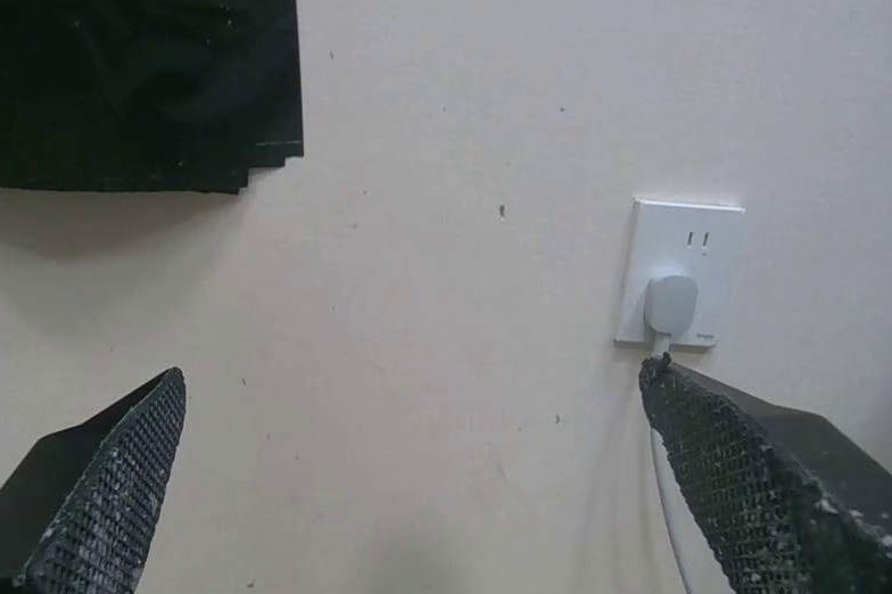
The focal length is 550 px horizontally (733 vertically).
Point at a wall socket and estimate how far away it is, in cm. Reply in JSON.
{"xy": [682, 265], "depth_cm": 43.2}
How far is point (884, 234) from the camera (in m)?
0.434
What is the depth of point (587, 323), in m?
0.447
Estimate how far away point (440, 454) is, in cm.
47.5
